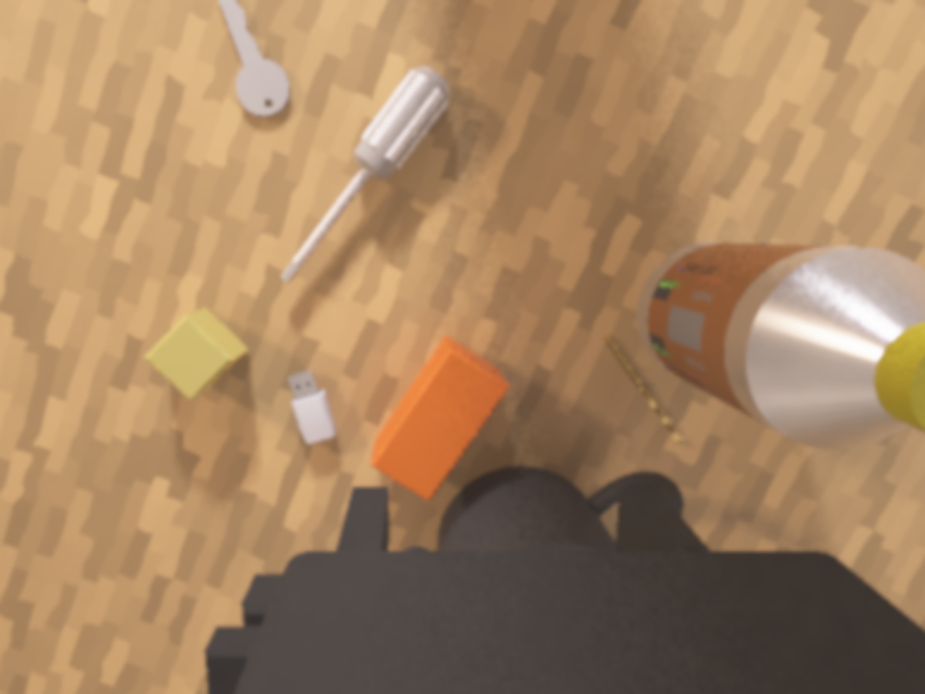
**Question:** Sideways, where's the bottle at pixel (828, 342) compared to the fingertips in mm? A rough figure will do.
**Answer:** Something like 104 mm to the right.

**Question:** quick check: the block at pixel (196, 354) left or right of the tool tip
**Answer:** Looks like left.

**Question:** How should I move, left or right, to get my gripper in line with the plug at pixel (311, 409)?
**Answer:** Left for the plug at pixel (311, 409).

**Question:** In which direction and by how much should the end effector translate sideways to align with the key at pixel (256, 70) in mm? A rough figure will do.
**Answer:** 91 mm to the left.

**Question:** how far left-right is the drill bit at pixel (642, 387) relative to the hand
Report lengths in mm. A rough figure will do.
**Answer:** Roughly 93 mm to the right.

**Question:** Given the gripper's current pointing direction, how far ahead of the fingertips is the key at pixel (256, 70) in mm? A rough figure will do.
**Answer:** Around 184 mm forward.

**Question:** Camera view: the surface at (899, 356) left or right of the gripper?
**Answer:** The answer is right.

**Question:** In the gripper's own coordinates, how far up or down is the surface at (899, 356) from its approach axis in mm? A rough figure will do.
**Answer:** I'd say 23 mm up.

